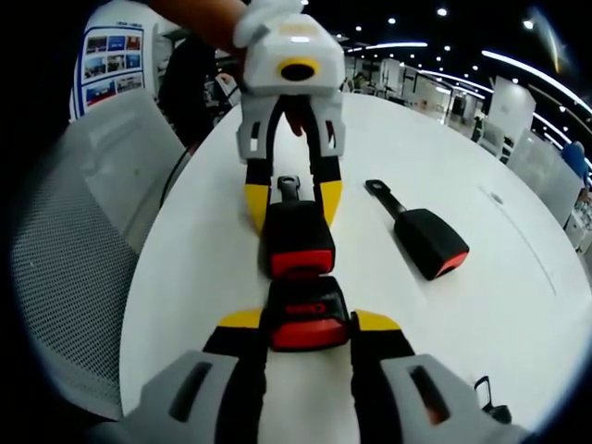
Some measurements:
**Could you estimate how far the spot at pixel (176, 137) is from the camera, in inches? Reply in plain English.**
In camera coordinates, the spot at pixel (176, 137) has a depth of 11.9 in.

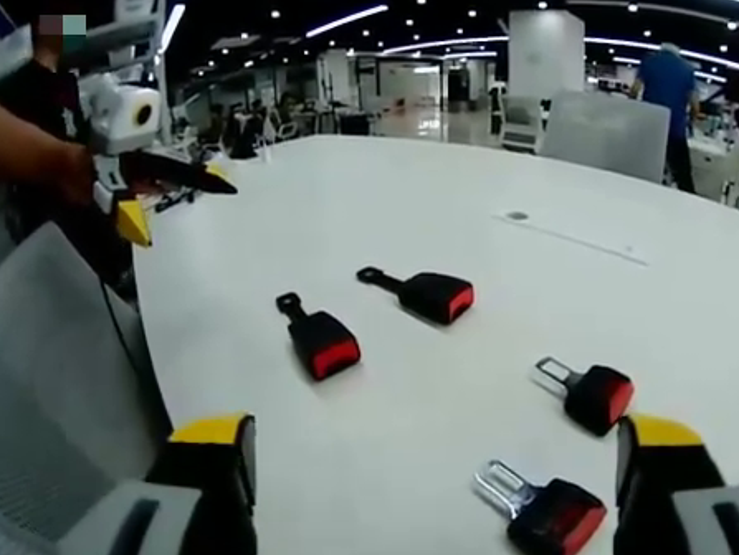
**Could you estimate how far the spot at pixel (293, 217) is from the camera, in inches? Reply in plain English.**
In camera coordinates, the spot at pixel (293, 217) has a depth of 26.8 in.

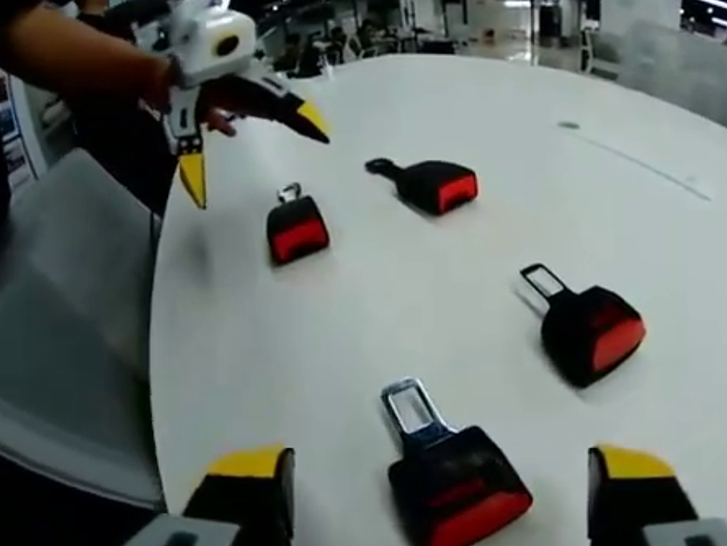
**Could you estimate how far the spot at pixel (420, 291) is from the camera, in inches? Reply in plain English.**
In camera coordinates, the spot at pixel (420, 291) has a depth of 8.9 in.

